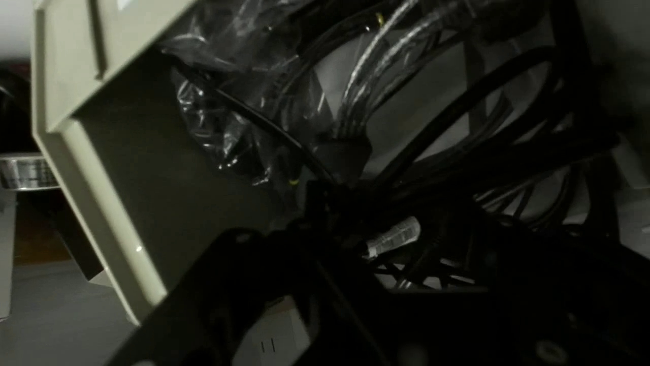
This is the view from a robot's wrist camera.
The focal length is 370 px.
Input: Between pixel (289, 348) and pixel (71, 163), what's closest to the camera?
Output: Pixel (71, 163).
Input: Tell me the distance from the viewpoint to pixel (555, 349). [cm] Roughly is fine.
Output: 7 cm.
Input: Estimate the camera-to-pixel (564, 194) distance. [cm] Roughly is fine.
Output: 22 cm.
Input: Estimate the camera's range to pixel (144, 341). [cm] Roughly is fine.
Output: 8 cm.
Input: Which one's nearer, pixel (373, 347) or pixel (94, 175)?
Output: Pixel (373, 347).
